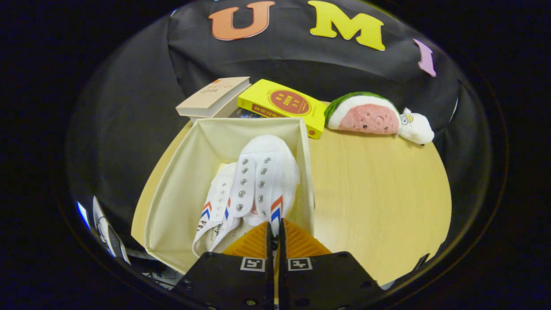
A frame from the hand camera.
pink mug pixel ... Not in this picture
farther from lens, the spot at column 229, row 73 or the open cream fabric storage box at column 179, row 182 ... The spot at column 229, row 73
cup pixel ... Not in frame
